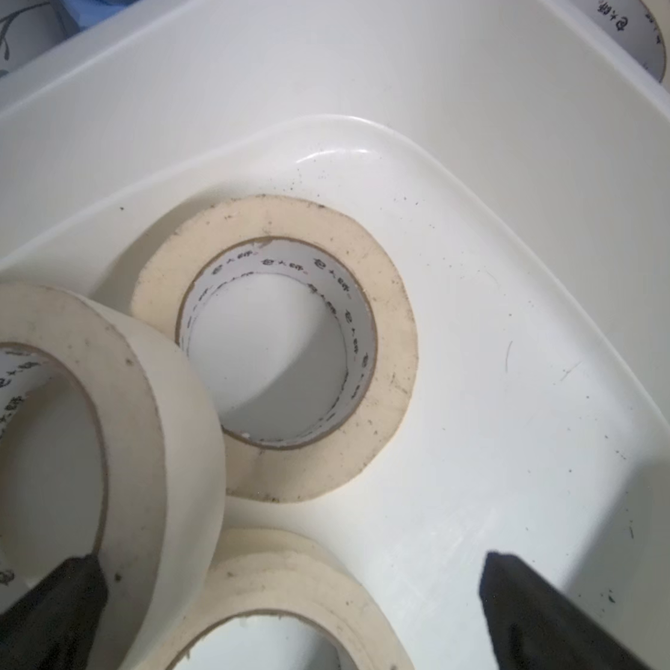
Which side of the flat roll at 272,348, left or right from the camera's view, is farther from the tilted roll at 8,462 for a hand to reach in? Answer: right
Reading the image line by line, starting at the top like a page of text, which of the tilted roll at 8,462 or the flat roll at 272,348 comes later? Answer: the tilted roll
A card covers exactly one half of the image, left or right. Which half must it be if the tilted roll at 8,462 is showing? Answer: right
